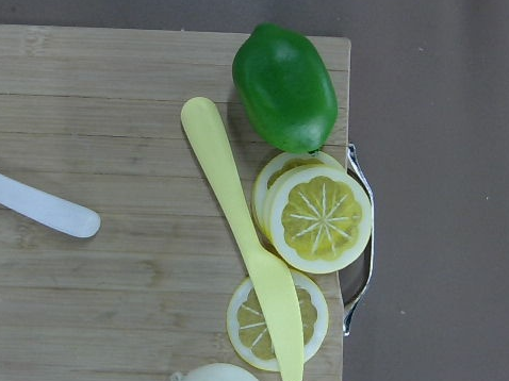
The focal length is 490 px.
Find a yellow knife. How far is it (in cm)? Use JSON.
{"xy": [204, 130], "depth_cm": 28.4}
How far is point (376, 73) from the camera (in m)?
0.310
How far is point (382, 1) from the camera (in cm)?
31.1
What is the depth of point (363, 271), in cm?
30.4
